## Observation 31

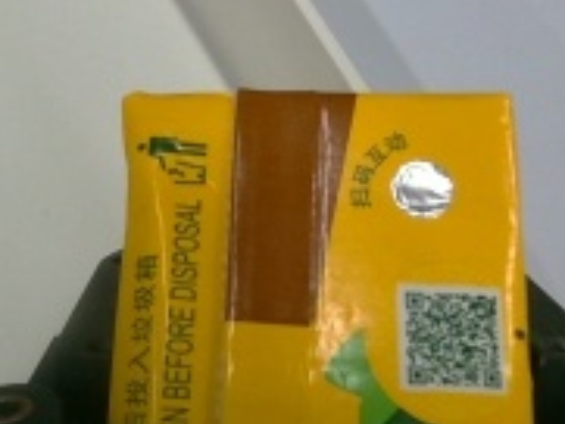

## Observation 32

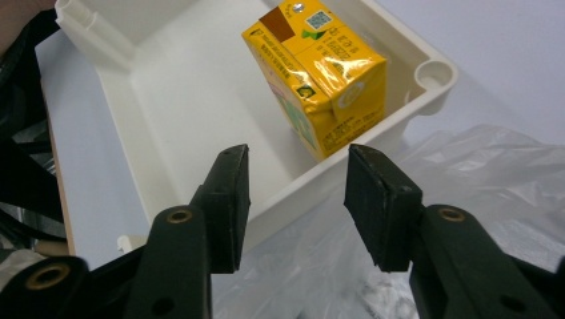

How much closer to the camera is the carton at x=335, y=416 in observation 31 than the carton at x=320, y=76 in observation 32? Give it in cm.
5.3 cm.
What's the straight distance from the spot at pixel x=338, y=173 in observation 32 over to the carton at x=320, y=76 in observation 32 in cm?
6.0 cm.
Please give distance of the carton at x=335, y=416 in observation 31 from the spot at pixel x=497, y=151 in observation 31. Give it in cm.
3.6 cm.
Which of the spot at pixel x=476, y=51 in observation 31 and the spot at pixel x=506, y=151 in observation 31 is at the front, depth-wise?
The spot at pixel x=506, y=151 in observation 31.
